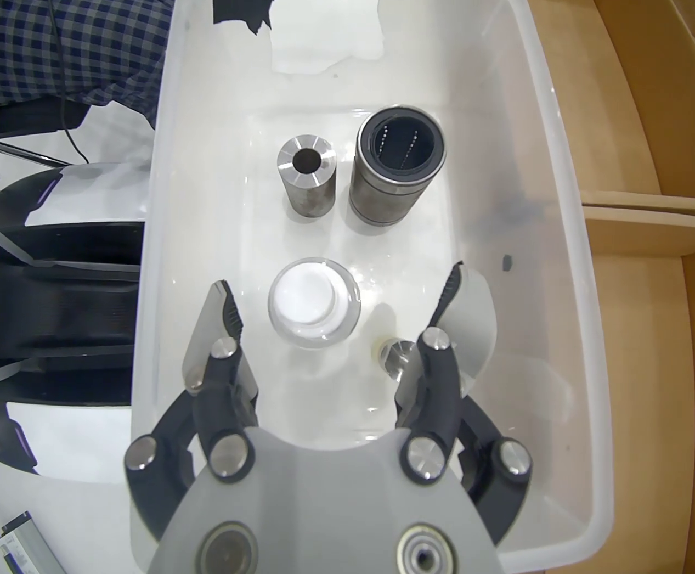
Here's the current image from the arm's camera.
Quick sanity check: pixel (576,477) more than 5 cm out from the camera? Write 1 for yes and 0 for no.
1
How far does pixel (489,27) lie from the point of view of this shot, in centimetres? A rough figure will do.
~15 cm
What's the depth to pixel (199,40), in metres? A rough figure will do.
~0.14 m
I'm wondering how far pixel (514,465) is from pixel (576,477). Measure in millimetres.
~81 mm
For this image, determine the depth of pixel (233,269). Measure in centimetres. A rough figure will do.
~20 cm
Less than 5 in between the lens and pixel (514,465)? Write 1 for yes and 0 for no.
1
